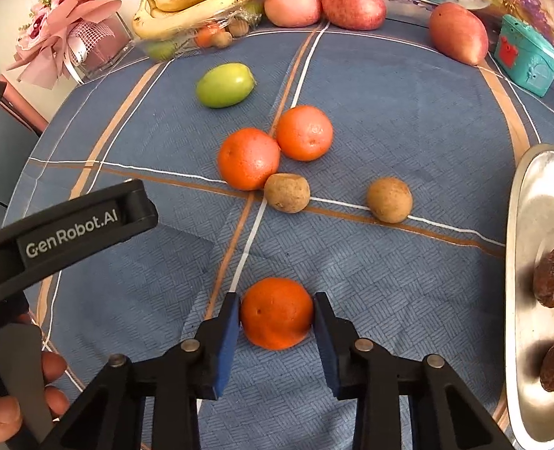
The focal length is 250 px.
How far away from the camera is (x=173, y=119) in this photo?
0.211 m

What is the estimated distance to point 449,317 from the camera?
0.352 ft

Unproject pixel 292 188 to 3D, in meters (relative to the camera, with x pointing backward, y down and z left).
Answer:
(-0.134, -0.020, -0.009)

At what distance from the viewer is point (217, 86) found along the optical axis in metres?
0.177

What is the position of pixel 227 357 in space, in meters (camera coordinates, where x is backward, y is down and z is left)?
(-0.080, 0.049, 0.018)

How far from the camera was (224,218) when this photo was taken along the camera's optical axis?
15.9cm

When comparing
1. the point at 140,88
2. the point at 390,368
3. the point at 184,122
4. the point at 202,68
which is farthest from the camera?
the point at 140,88

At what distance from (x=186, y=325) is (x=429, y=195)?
17.4 centimetres

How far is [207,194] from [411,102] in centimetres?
17.7

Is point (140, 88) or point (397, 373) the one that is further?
point (140, 88)

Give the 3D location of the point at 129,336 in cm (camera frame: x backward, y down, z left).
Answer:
(-14.2, 8.0, 10.8)

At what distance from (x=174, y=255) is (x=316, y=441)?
0.493ft

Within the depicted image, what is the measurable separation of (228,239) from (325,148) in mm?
84

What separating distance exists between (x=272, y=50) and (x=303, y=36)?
0.045 meters

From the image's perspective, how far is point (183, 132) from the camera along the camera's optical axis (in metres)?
0.200

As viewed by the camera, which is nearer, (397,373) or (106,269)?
(397,373)

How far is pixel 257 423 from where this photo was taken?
107 mm

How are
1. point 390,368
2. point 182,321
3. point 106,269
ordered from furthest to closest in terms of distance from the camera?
point 106,269 → point 182,321 → point 390,368

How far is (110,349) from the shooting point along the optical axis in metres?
0.141

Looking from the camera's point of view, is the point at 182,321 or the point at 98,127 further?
the point at 98,127

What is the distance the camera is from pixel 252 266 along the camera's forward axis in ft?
0.470

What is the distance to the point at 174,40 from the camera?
242mm
